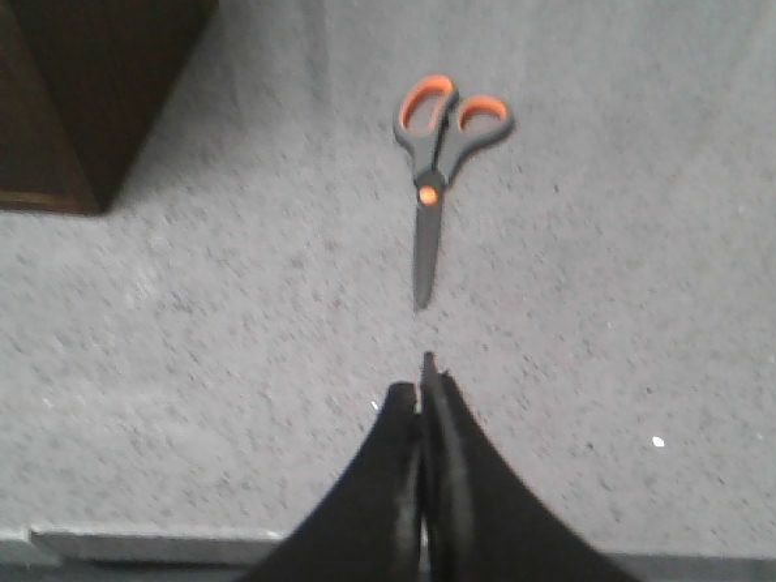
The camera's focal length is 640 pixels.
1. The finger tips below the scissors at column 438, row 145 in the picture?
yes
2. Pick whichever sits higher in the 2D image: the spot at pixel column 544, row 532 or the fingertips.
the fingertips
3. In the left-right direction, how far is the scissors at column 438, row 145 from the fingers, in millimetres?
right 11 mm
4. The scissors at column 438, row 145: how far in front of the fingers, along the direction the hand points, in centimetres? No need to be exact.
approximately 32 cm
